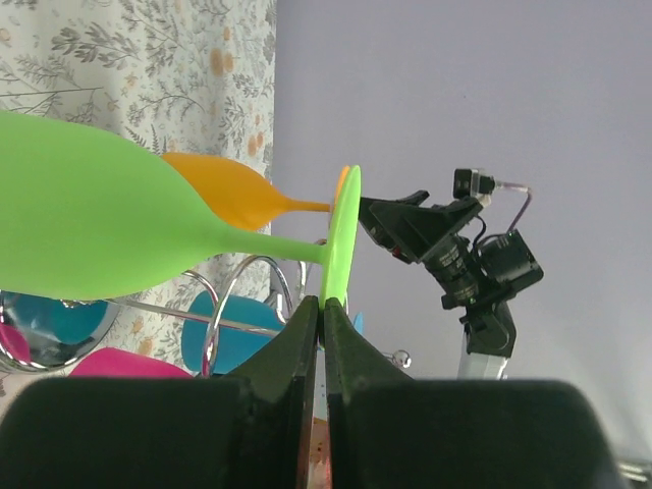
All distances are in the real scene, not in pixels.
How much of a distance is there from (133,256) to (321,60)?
78.0cm

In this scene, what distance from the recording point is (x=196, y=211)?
16.9cm

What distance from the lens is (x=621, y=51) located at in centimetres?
71.2

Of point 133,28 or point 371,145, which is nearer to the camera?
point 133,28

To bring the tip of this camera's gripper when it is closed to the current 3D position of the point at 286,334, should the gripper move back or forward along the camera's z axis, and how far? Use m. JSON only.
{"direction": "back", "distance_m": 0.047}

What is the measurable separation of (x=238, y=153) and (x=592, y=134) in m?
0.672

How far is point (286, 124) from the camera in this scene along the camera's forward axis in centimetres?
87.5

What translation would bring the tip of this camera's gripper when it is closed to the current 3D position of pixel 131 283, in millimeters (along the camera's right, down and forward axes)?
(-78, -5, 14)

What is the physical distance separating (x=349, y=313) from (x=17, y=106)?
78.6 cm

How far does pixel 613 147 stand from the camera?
75.6 cm

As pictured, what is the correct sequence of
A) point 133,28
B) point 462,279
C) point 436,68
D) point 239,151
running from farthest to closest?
point 436,68 > point 239,151 > point 462,279 > point 133,28

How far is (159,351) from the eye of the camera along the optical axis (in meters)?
0.522

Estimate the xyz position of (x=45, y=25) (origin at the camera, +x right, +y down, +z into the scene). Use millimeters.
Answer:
(-224, -177, 310)

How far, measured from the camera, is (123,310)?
0.442 metres

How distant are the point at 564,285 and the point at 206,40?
83.1 centimetres

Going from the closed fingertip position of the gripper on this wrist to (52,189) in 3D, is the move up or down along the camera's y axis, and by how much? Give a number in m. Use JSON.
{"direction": "up", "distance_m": 0.040}

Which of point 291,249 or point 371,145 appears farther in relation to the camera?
point 371,145

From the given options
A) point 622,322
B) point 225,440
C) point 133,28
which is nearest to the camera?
point 225,440

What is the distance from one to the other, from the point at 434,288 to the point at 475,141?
1.104ft

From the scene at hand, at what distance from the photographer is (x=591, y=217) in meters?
0.800

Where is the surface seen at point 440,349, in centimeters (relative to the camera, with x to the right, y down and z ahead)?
(27.1, 24.3, 95.9)

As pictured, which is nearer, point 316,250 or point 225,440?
point 225,440

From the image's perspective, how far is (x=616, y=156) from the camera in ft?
2.492

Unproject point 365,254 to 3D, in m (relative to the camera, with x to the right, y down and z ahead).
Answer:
(0.085, 0.010, 0.929)

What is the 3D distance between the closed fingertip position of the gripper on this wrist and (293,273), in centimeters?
83.0

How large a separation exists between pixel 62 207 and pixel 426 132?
779 mm

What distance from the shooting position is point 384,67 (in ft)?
2.636
